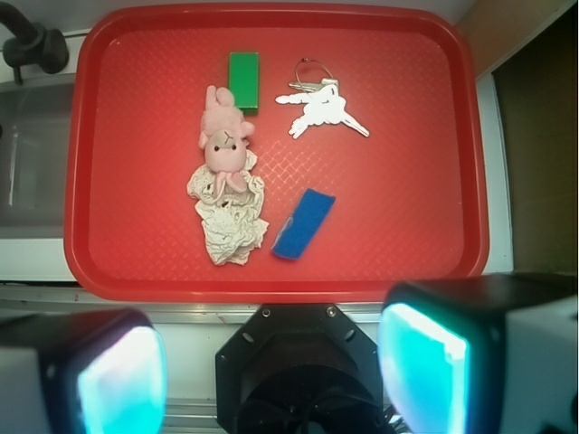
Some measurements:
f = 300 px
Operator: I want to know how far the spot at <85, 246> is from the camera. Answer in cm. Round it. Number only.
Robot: 30
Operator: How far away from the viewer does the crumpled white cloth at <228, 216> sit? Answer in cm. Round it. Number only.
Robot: 29
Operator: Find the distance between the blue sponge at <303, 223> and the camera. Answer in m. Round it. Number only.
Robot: 0.29
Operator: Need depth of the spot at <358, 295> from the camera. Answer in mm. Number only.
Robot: 282
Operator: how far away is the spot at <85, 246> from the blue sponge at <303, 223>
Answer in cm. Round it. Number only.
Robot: 22
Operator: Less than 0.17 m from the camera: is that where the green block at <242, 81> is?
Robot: no
